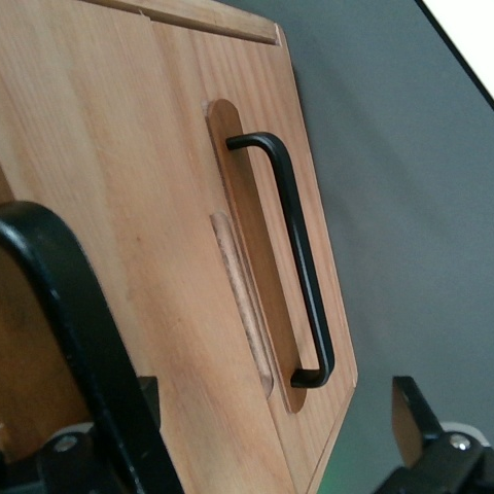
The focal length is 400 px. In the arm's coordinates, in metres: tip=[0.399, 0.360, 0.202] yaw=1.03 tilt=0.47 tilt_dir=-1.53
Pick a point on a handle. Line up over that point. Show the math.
Handle: pixel (34, 236)
Where the gripper would land: (383, 220)
Error right in the picture ≈ -0.027 m
Error up in the picture ≈ 0.077 m, after correcting for the viewing angle (in raw pixels, the point is below the landing spot)
Picture right, in the arm's axes = (cos(yaw), sin(yaw)) = (cos(1.03), sin(1.03)) = (0.515, 0.857)
Picture up, in the arm's axes = (-sin(yaw), cos(yaw)) = (-0.857, 0.515)
Move = error right * picture right + error up * picture up = -0.027 * (0.515, 0.857) + 0.077 * (-0.857, 0.515) = (-0.080, 0.017) m
Target = tip + move = (0.399, 0.360) + (-0.080, 0.017) = (0.319, 0.377) m
Length of the move = sqrt((-0.080)^2 + 0.017^2) = 0.082 m
Lined up to begin with (within 0.02 m)? 0.082 >= 0.02, so no
